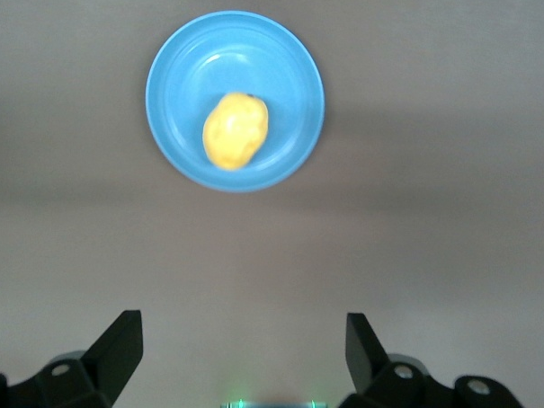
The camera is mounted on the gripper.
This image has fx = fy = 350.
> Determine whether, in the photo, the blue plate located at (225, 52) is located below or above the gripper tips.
above
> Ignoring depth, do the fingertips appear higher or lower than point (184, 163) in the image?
lower
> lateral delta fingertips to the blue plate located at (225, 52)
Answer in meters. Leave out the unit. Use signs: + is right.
-0.037
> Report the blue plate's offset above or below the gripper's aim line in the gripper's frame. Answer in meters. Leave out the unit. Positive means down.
-0.189
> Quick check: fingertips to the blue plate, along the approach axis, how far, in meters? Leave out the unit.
0.244
